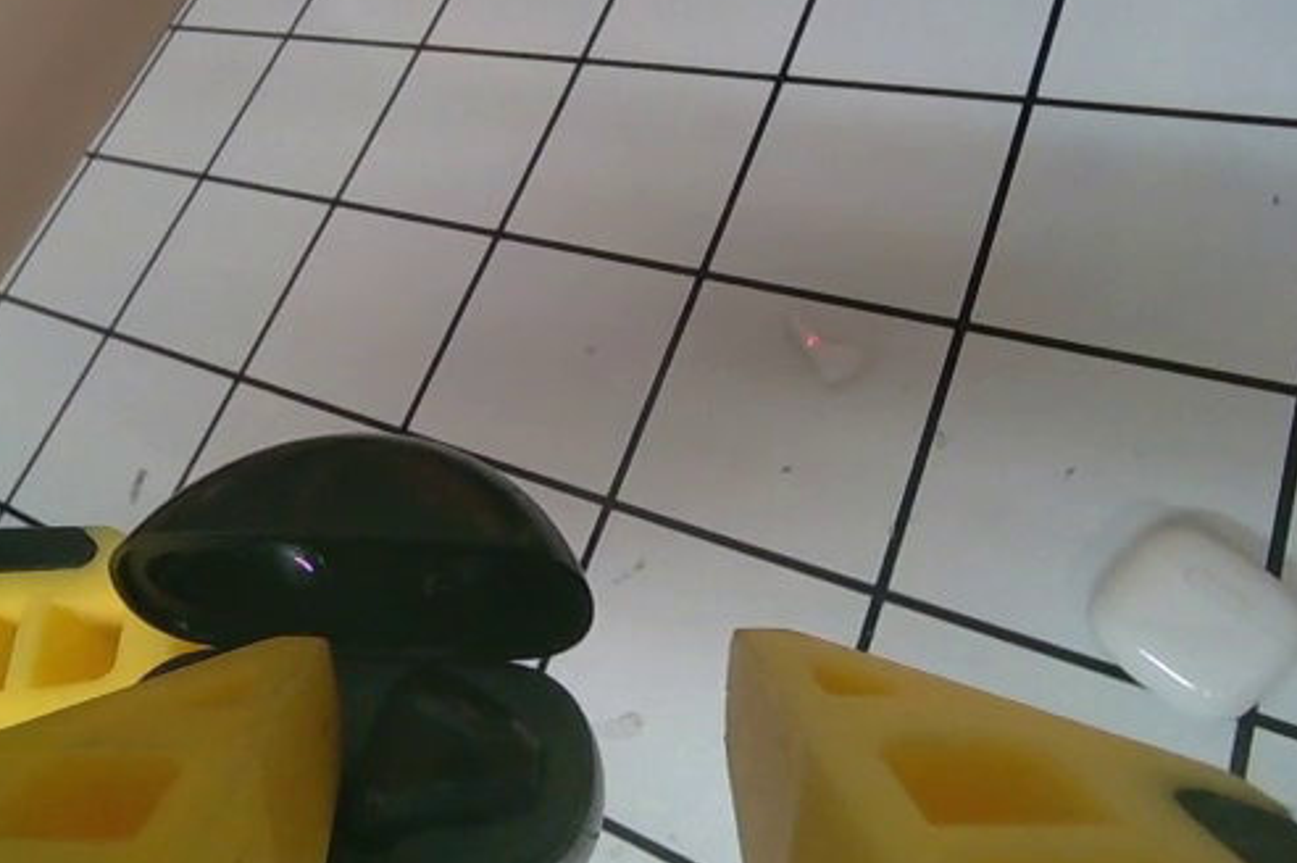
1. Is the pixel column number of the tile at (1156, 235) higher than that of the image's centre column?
yes
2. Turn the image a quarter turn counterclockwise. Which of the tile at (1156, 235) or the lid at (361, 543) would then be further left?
the tile
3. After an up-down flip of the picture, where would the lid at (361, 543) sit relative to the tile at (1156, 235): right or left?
left
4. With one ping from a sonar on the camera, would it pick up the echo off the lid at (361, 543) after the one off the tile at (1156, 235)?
no
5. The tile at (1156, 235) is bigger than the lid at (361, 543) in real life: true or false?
true
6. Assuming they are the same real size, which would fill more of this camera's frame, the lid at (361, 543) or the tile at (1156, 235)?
the lid
